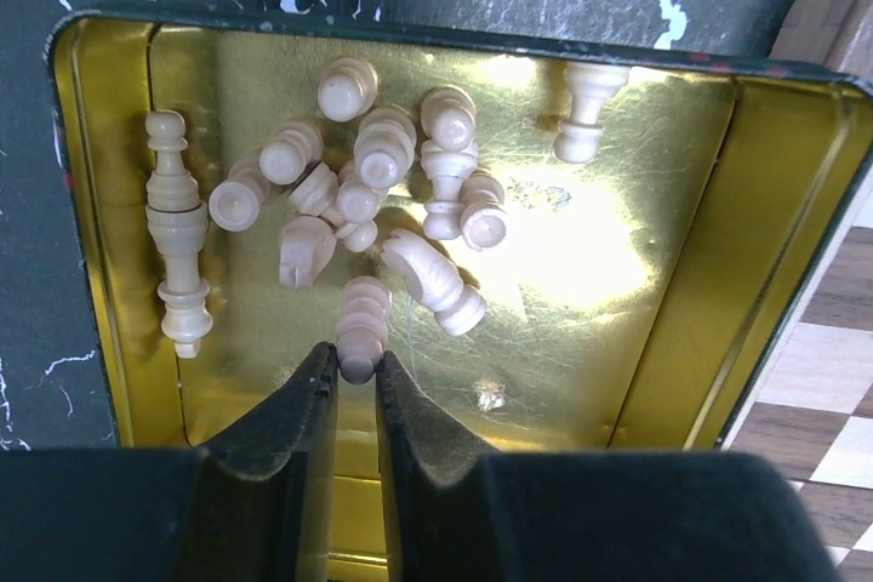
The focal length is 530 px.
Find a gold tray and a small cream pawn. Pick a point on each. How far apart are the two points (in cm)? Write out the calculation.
Gold tray: at (643, 279), depth ≈ 17.1 cm
Small cream pawn: at (346, 93), depth ≈ 12.7 cm
Difference in the image plane ≈ 10.5 cm
Depth difference = 17.1 − 12.7 = 4.4 cm
Straight-line distance = √(difference in the image plane² + depth difference²) = √(10.5² + 4.4²) = 11.4 cm
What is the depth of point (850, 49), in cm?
12.1
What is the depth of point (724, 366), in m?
0.14
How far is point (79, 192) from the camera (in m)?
0.12
